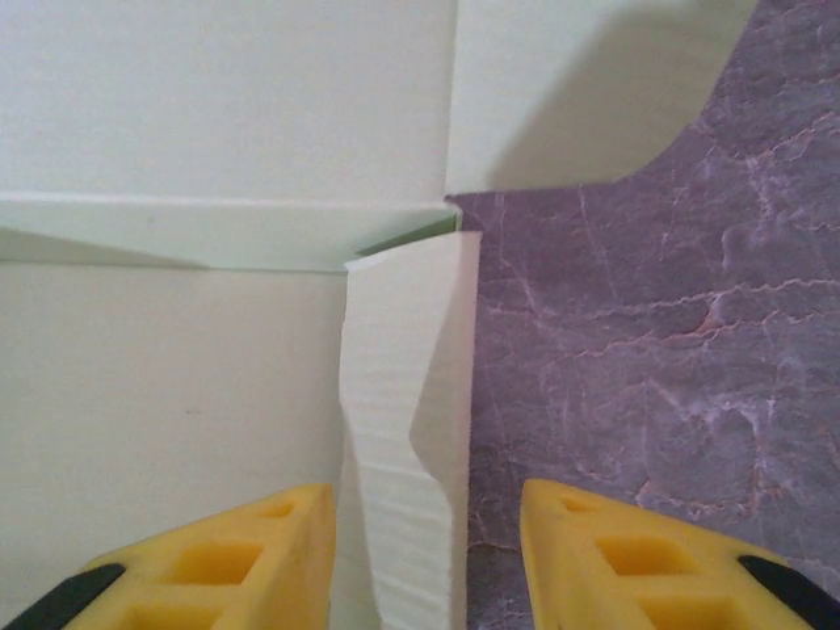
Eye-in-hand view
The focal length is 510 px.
Relative to the end effector, the paper box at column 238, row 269 falls on the left.
The axial distance from the jaws to the paper box is 67 mm.
The up/down move of the end effector in its own frame that lines it up with the paper box is 19 mm up.
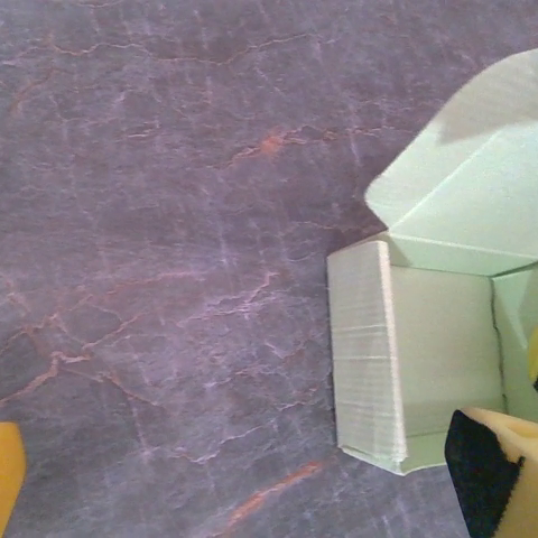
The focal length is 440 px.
Relative to the end effector, the paper box at column 441, row 297 falls on the right.
The axial distance from the jaws to the paper box at column 441, row 297 is 177 mm.
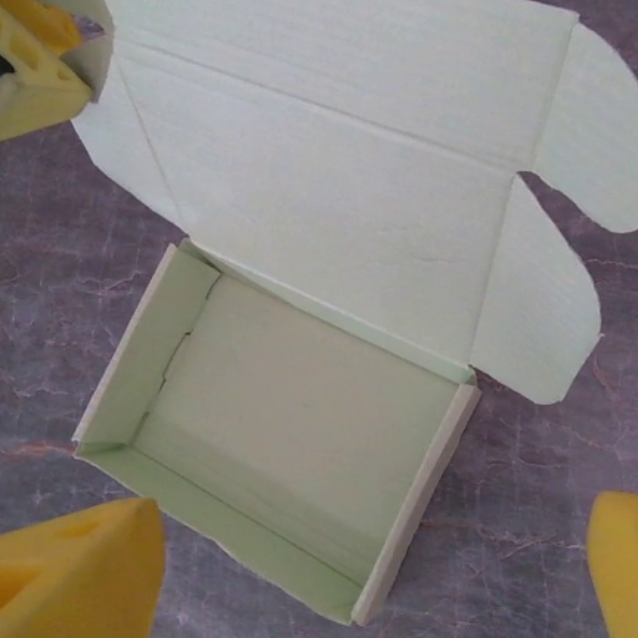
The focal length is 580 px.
The axial distance from the jaws to the paper box at column 337, row 117 is 91 mm.
